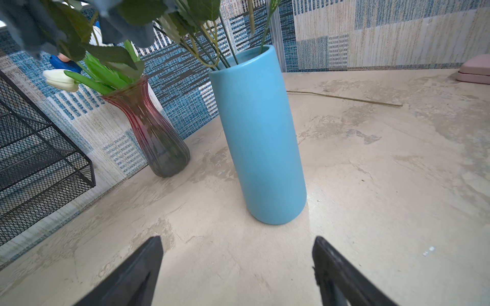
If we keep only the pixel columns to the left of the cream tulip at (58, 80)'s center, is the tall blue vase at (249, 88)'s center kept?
no

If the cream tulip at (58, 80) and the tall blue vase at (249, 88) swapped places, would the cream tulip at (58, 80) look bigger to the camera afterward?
yes

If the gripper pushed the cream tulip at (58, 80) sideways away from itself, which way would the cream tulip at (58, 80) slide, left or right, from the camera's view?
left

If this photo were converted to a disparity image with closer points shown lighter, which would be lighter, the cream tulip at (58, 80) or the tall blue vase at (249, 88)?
the tall blue vase

